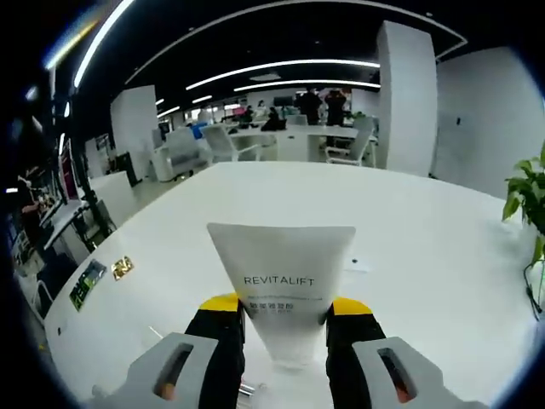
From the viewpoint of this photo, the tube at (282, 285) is 77 millimetres away.
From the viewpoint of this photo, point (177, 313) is 214 millimetres away.
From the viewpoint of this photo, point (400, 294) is 222 millimetres away.
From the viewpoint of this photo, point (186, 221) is 440 millimetres away.
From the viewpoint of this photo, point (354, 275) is 271 millimetres away.
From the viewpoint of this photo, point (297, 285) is 77 millimetres away.
